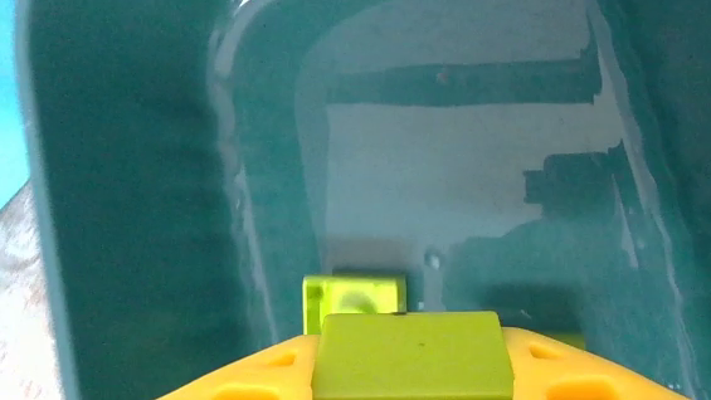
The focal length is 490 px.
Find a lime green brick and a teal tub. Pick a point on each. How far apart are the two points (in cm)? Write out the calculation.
Lime green brick: at (412, 388), depth ≈ 7.2 cm
Teal tub: at (510, 91), depth ≈ 15.0 cm
Difference in the image plane ≈ 6.5 cm
Depth difference = 15.0 − 7.2 = 7.8 cm
Straight-line distance = √(difference in the image plane² + depth difference²) = √(6.5² + 7.8²) = 10.2 cm
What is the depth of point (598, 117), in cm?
14.2
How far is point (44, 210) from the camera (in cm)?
10.9
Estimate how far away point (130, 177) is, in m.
0.14
